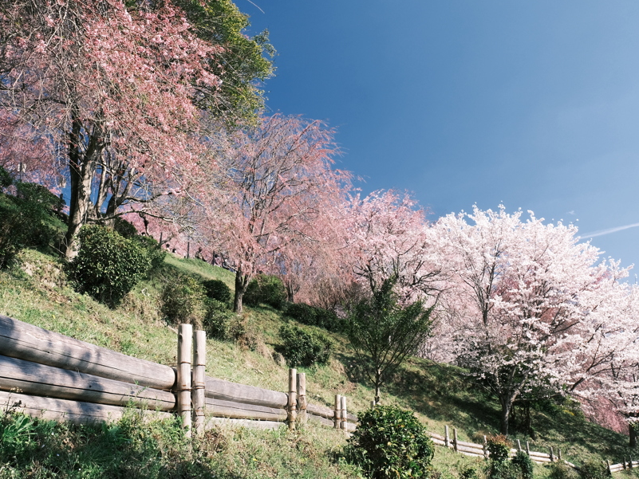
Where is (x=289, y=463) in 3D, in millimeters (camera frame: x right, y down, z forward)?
(-398, 2881, 5535)

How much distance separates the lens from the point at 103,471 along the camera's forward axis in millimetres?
3146

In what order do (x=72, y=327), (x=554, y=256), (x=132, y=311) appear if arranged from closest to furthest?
(x=72, y=327) < (x=132, y=311) < (x=554, y=256)

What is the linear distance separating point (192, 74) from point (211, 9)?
2.52 metres

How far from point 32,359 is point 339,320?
18.1m

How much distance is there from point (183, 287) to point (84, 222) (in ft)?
10.5

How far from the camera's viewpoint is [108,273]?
30.4 feet

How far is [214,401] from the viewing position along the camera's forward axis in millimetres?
5461

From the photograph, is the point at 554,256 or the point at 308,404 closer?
the point at 308,404

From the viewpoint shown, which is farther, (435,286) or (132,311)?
(435,286)

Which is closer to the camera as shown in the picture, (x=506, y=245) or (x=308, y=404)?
(x=308, y=404)

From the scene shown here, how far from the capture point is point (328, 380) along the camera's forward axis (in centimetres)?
1460

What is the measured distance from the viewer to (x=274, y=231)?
53.2ft

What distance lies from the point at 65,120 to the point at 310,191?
9.36 metres

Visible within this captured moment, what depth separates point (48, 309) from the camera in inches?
275

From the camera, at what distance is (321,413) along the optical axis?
8.83 m

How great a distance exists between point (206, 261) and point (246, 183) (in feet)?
44.3

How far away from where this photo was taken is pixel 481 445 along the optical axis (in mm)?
14797

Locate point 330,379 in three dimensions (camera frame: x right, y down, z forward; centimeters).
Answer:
(36, 479, 1475)

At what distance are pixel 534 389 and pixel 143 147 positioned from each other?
1752 centimetres

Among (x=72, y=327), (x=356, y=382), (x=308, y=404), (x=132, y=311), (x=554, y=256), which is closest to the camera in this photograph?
(x=72, y=327)

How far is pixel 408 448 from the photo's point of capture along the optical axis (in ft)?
23.9

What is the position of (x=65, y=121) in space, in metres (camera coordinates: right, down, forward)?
(-5.62, -2.60, 9.21)
